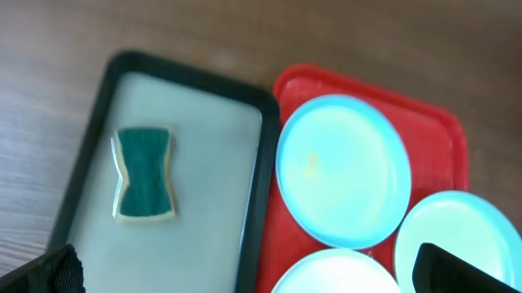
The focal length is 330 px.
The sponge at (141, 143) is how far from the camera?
Depth: 327 mm.
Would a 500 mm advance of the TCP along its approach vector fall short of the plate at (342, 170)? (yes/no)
No
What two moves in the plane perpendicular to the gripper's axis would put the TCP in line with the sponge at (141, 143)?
Move 105 mm to the left and 72 mm down.
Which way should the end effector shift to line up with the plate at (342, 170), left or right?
Right, judging by the image.
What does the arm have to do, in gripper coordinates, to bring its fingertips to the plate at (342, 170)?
In the end effector's frame, the offset from the fingertips to the plate at (342, 170) is 119 mm to the right, 142 mm down and 290 mm forward.
